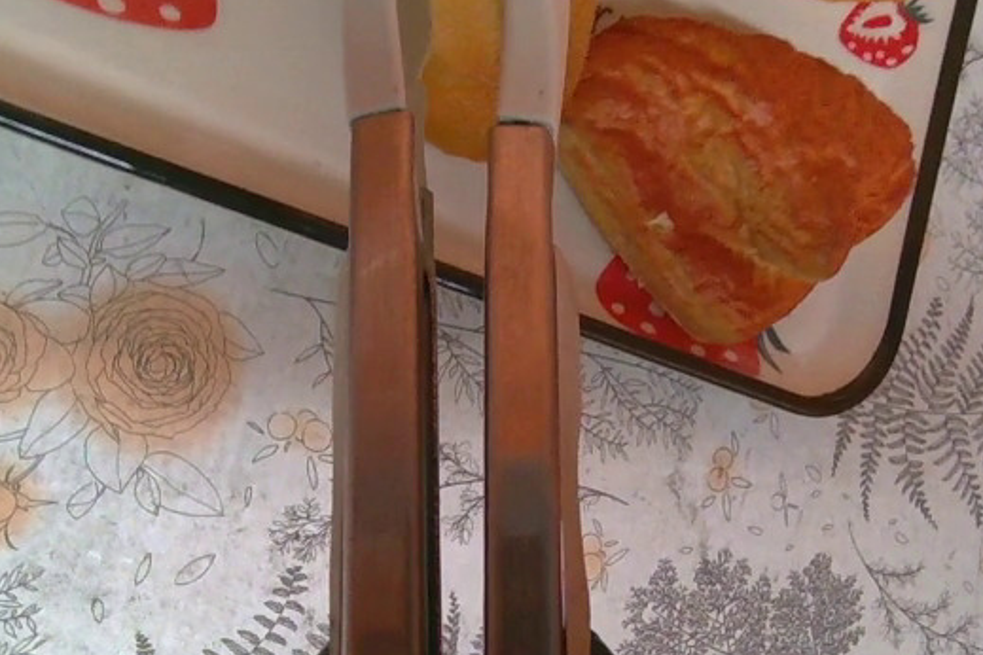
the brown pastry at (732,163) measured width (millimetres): 101
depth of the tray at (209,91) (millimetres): 195
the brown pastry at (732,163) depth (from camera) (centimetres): 21.8
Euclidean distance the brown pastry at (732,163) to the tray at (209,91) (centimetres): 15.0
